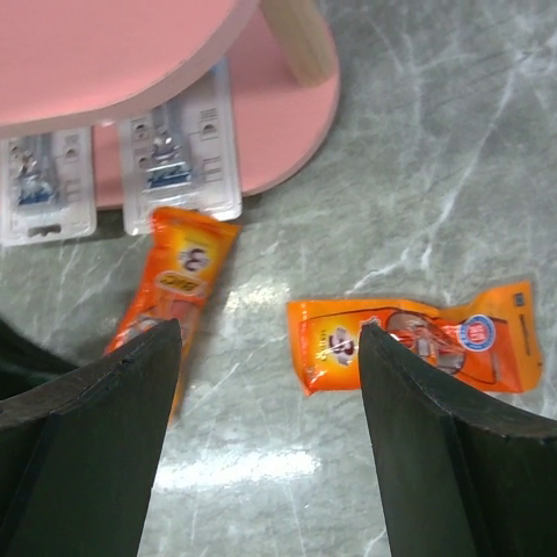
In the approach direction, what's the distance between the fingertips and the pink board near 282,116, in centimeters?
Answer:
24.0 centimeters
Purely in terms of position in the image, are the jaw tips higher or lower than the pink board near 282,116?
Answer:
Lower
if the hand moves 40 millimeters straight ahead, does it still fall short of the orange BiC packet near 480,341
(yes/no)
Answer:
Yes
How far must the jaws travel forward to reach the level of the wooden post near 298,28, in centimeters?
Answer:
21.2 centimeters
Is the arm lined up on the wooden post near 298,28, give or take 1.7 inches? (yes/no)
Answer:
Yes
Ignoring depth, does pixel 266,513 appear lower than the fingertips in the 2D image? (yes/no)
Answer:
Yes
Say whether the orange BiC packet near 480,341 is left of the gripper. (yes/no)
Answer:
No
